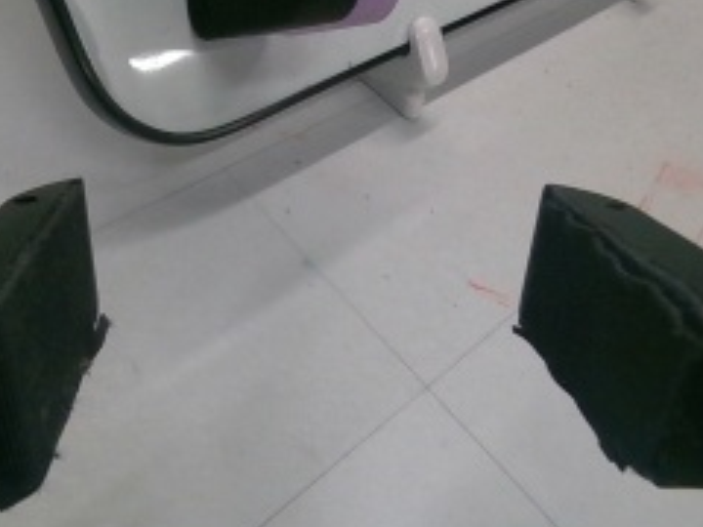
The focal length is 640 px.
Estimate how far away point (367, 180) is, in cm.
21.4
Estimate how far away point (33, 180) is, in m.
0.191
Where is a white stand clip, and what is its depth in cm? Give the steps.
Location: (402, 77)
Edges: (384, 102), (444, 38)
Size in pixels = sqrt((444 - 384)**2 + (102 - 38)**2) = 88 px
True size ~ 3.1 cm
Distance from the camera = focal length * true size / size in pixels = 640 * 3.1 / 88 = 22.5 cm
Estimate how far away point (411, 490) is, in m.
0.160
